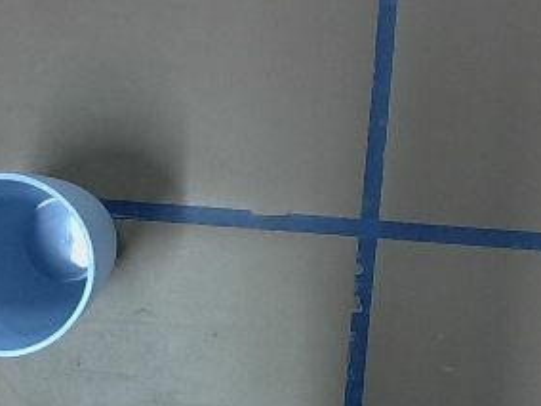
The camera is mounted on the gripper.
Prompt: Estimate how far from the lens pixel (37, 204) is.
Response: 48.4 cm

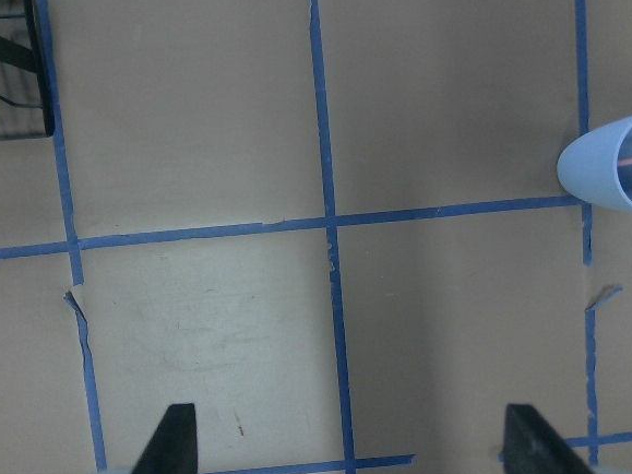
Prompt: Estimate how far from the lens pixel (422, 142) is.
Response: 47.1 cm

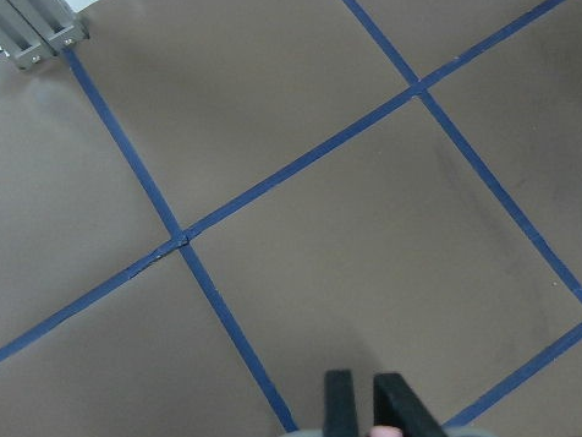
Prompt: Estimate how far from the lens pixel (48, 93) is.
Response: 52.0 cm

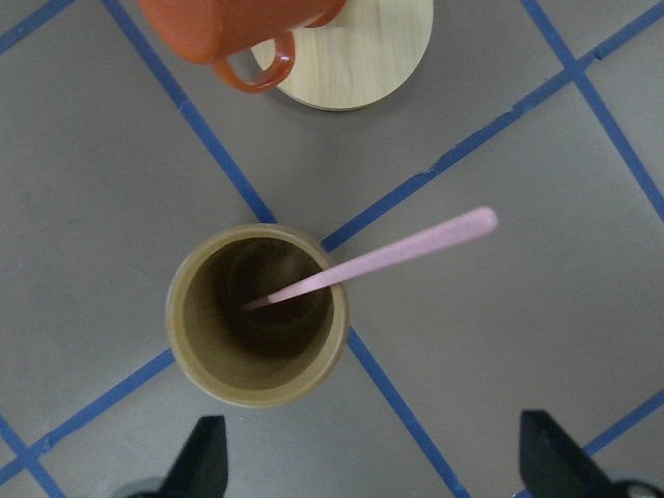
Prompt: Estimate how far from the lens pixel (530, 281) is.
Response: 35.1 cm

